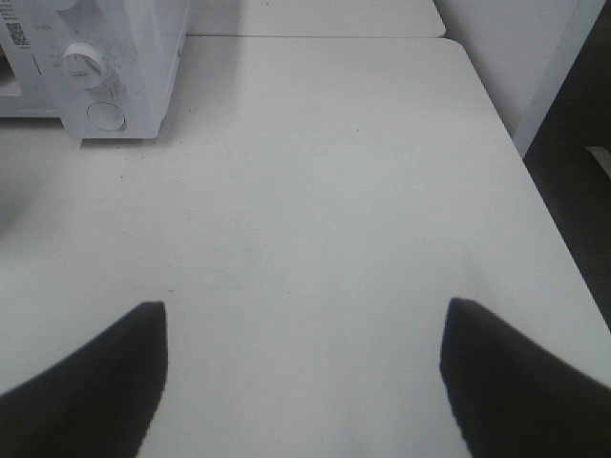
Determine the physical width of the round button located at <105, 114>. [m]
It measures about 0.036 m.
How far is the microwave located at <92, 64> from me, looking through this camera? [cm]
About 42.5 cm from the camera.
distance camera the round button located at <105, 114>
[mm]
It's 485 mm away.
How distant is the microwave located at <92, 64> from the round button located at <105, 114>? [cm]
I'd say 7.0 cm.
